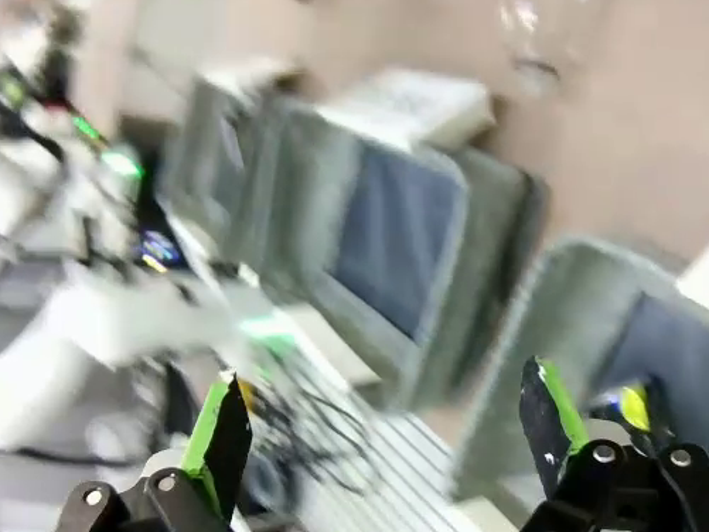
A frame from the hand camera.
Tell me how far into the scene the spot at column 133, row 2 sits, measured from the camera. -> The depth is 1.598 metres.
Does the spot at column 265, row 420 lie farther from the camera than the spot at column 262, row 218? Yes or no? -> yes
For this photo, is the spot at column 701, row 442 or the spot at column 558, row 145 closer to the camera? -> The closer one is the spot at column 701, row 442.
